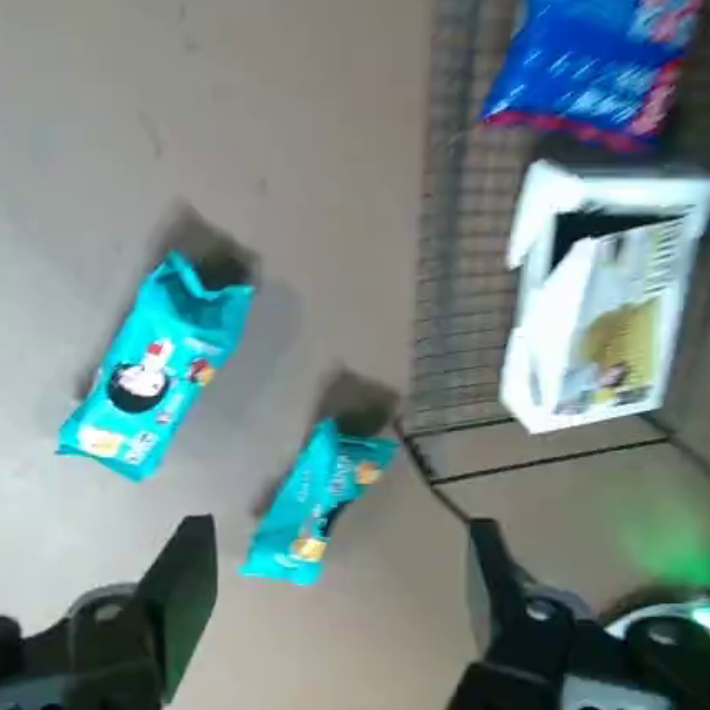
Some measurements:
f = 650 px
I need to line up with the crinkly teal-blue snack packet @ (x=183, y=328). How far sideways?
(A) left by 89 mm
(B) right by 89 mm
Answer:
(A) left by 89 mm
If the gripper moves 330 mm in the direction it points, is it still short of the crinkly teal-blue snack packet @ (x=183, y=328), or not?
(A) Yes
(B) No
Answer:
(B) No
